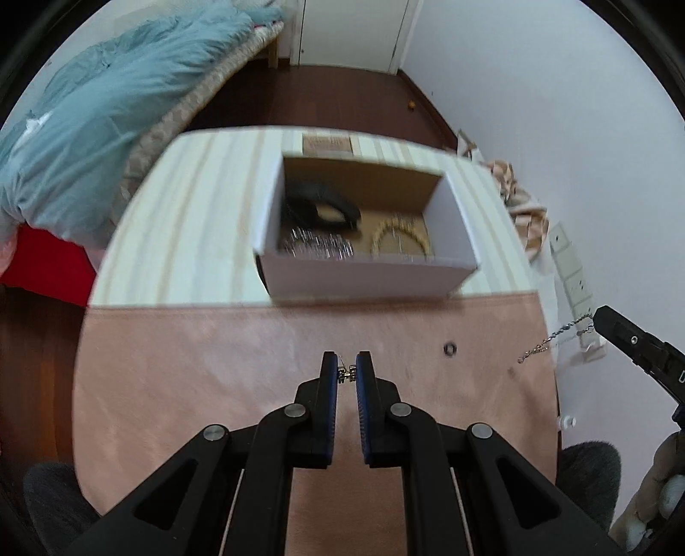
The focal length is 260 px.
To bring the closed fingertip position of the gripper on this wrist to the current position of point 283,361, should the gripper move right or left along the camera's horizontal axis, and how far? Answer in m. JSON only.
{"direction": "left", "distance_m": 0.052}

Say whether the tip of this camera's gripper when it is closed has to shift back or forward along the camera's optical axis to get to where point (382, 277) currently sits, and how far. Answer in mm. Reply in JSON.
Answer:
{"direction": "forward", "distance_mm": 81}

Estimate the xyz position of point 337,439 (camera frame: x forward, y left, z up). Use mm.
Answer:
(192, 6, -123)

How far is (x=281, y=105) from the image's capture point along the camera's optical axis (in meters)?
1.193

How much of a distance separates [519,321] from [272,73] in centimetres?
220.0

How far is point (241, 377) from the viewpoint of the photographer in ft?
0.661

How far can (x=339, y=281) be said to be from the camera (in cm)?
21.5

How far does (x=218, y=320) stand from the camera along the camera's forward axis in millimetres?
219

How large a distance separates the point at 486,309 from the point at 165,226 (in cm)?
38.6

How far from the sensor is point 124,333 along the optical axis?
193 millimetres

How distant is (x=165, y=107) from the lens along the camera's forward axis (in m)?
0.338

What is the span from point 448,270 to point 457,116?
1.402 metres

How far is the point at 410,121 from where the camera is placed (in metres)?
1.304

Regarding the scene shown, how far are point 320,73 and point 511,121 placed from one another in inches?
60.16

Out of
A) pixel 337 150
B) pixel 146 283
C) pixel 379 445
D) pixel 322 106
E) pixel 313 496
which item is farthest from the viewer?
pixel 322 106

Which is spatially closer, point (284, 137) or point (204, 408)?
point (204, 408)

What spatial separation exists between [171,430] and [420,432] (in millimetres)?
215

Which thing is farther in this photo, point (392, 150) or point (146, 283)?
point (392, 150)

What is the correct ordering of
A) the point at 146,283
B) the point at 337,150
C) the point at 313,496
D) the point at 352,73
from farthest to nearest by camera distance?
1. the point at 352,73
2. the point at 337,150
3. the point at 146,283
4. the point at 313,496

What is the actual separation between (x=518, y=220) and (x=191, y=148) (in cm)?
85.6

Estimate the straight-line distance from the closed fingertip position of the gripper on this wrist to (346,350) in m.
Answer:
0.098

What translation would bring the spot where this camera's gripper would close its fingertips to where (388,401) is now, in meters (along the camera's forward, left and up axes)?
(-0.045, -0.016, -0.004)

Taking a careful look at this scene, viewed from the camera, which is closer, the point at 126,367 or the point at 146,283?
the point at 126,367

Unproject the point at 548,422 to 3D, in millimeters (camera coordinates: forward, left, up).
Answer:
(217, -248, -161)

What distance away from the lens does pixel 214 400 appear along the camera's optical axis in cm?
18.9

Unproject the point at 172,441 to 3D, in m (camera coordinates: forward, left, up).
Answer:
(0.164, 0.149, -0.131)

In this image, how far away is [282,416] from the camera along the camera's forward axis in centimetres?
7.5
